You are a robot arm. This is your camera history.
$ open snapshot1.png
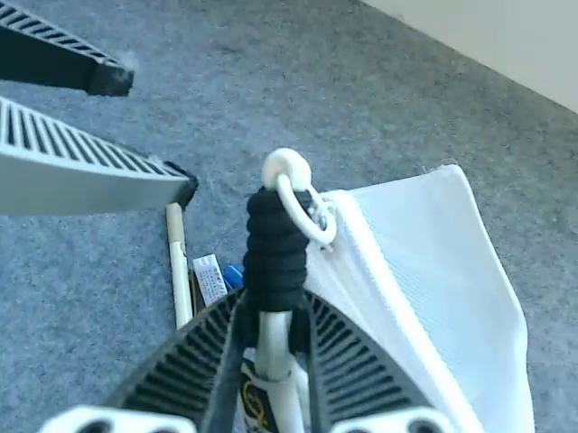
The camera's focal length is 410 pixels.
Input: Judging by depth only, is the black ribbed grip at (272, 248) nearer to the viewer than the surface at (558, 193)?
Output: yes
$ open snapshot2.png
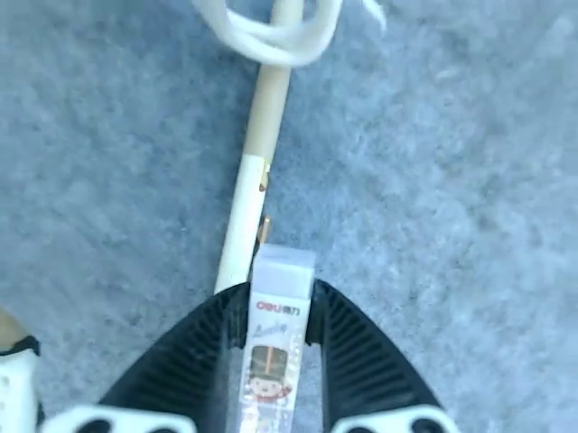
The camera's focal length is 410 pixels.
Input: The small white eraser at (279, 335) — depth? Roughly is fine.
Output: 117 mm
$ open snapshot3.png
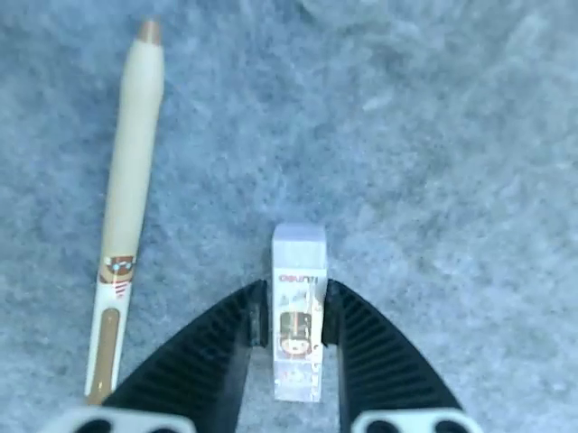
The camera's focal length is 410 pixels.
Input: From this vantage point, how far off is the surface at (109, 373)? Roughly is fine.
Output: 144 mm
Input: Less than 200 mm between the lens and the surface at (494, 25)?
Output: yes
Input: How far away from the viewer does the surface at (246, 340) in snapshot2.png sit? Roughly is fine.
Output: 117 mm
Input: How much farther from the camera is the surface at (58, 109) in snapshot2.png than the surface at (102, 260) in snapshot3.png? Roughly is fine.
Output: 24 mm
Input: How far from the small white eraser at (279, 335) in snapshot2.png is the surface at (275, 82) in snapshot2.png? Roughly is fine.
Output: 84 mm
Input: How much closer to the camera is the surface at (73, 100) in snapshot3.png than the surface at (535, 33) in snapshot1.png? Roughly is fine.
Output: 302 mm
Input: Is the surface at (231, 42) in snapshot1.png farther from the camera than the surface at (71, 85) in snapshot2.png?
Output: yes
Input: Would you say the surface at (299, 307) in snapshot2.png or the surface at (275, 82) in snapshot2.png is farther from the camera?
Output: the surface at (275, 82) in snapshot2.png
